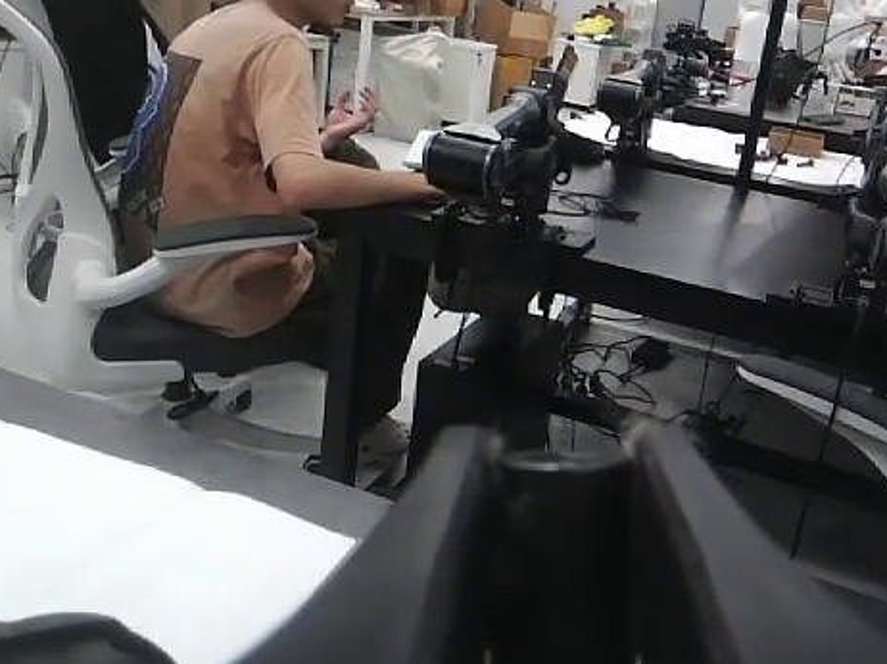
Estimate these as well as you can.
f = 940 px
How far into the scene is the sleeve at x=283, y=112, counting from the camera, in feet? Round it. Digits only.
5

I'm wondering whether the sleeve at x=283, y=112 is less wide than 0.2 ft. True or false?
false

